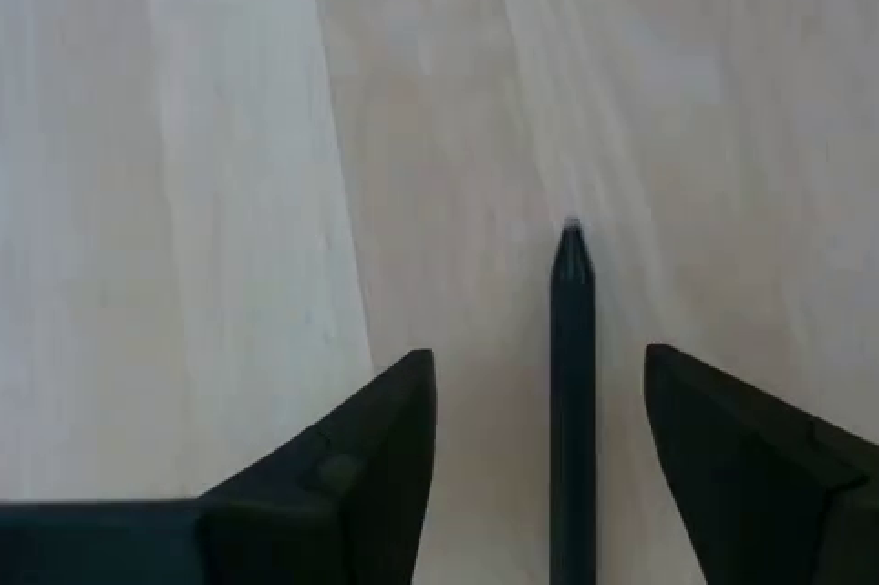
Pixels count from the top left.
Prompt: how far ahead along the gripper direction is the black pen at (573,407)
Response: 0.5in

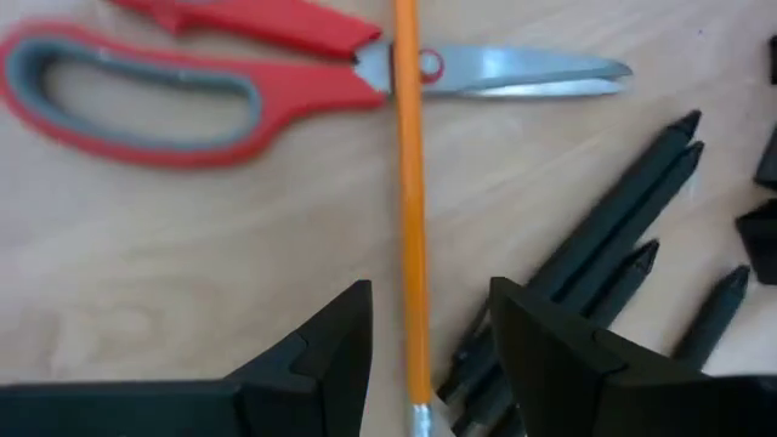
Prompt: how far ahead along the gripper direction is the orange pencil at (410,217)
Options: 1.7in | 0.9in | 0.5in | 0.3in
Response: 0.9in

